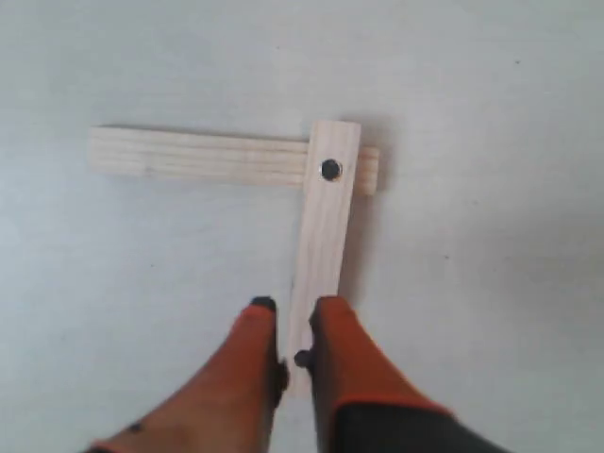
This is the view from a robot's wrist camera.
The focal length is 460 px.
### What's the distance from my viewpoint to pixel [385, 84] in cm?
16.4 cm

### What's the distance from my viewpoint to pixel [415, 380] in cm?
17.5 cm

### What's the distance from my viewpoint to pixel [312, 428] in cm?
18.0 cm

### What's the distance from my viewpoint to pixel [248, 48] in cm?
16.4 cm

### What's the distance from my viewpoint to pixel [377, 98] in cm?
16.4 cm

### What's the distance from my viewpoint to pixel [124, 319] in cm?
17.8 cm

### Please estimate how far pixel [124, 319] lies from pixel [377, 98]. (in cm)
12.5 cm

